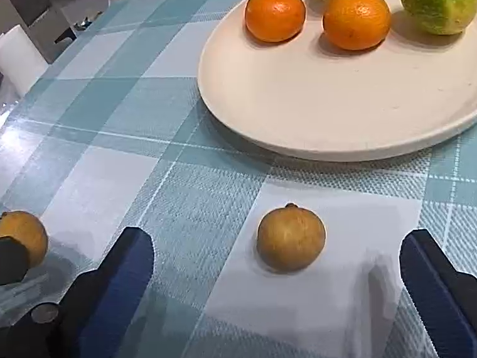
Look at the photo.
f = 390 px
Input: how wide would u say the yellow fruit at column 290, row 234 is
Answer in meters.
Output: 0.027
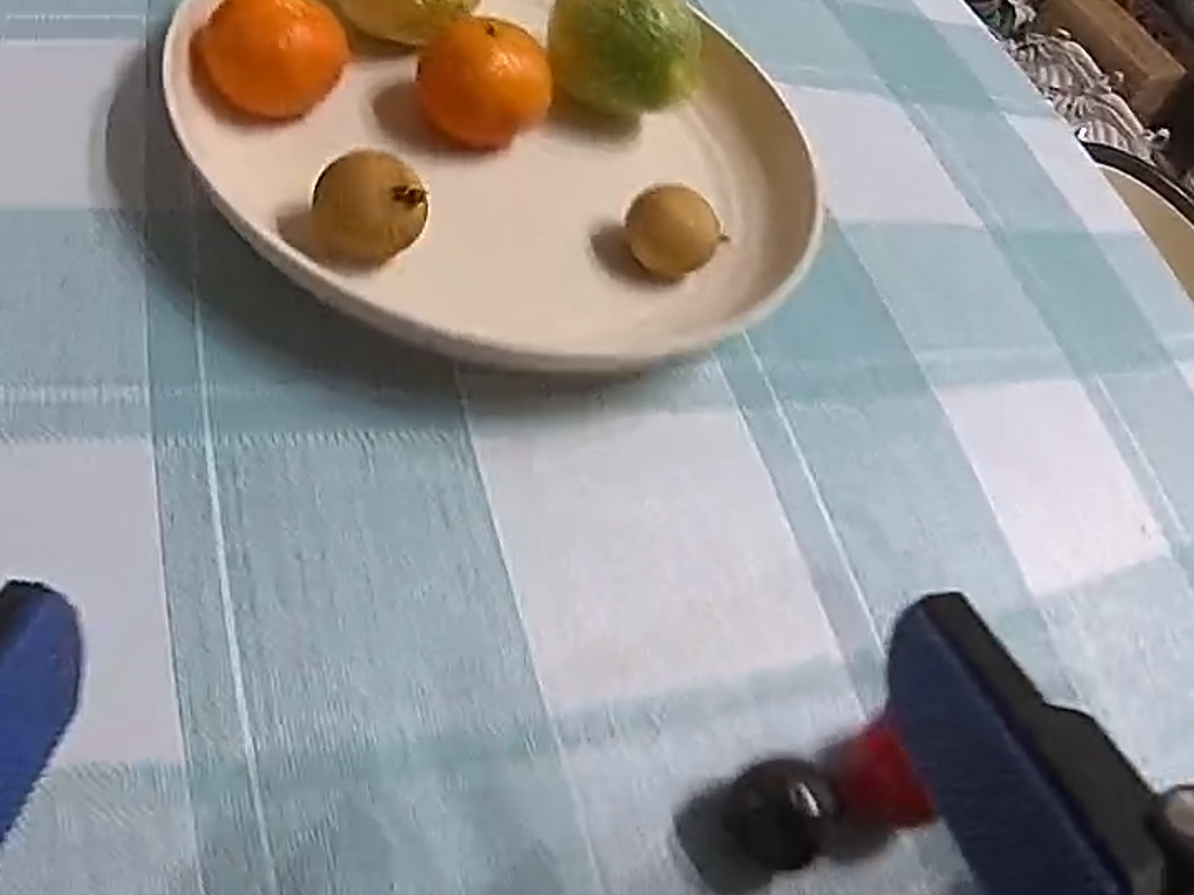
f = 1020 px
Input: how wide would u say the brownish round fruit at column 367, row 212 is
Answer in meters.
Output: 0.028
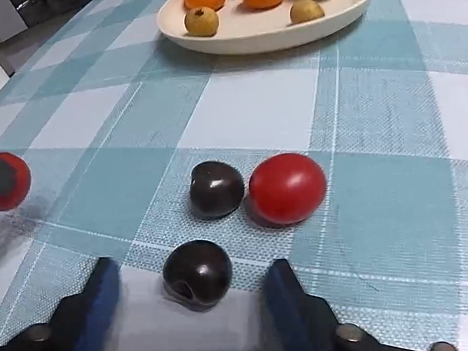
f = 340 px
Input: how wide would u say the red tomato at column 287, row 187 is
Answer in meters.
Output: 0.031
